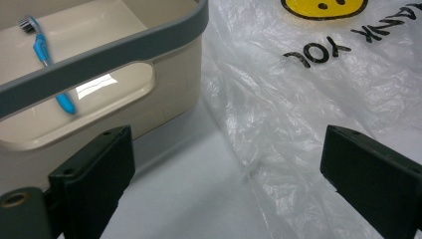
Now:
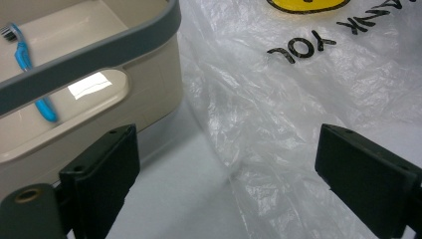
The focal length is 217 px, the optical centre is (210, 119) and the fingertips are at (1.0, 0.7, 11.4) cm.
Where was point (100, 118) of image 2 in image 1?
[124, 110]
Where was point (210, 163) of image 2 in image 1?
[228, 162]
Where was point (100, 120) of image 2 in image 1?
[123, 114]
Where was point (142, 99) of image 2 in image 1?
[165, 94]
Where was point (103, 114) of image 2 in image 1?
[127, 106]
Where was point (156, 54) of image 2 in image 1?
[184, 50]
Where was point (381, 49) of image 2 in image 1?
[396, 57]
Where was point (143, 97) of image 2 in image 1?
[166, 92]
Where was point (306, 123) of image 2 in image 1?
[323, 126]
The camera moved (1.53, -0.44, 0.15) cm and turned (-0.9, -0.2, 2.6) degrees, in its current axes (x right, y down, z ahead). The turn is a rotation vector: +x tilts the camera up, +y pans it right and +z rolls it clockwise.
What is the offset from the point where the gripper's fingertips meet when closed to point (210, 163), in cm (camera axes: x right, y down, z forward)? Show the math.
Same point in image 1: (228, 162)
Lens distortion: small
With the camera's turn undone = (228, 162) rotated by (0.9, 0.2, -2.6) degrees = (231, 158)
Parallax in x = 231 - 210 = 21 px
Pixels from centre = 231 - 210 = 21 px
Depth = (focal length * move right - pixels from centre * move ahead) / parallax = (217 * 1.53 - 21 * 0.15) / 21 = (332.01 - 3.15) / 21 = 328.86 / 21 = 15.7 cm
Right of the camera = (x - centre x) * depth / focal length = (210 - 210) * 15.7 / 217 = 0.0 cm
Down from the camera = (y - centre y) * depth / focal length = (163 - 119) * 15.7 / 217 = 3.2 cm
Offset = (right, down, depth) - fingertips = (0.0, 3.2, 15.7) - (1.0, 0.7, 11.4) = (-1.0, 2.5, 4.3) cm
Between the fingers? no
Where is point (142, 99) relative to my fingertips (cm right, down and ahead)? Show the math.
Same point in image 1: (165, 94)
Lens distortion: small
With the camera's turn undone = (165, 94) rotated by (0.9, 0.2, -2.6) degrees = (165, 93)
Parallax in x = 165 - 142 = 23 px
Pixels from centre = 165 - 210 = -45 px
Depth = (focal length * move right - pixels from centre * move ahead) / parallax = (217 * 1.53 - (-45) * 0.15) / 23 = (332.01 - (-6.75)) / 23 = 338.76 / 23 = 14.7 cm
Right of the camera = (x - centre x) * depth / focal length = (142 - 210) * 14.7 / 217 = -4.6 cm
Down from the camera = (y - centre y) * depth / focal length = (99 - 119) * 14.7 / 217 = -1.4 cm
Offset = (right, down, depth) - fingertips = (-4.6, -1.4, 14.7) - (1.0, 0.7, 11.4) = (-5.6, -2.1, 3.3) cm
Between the fingers? no
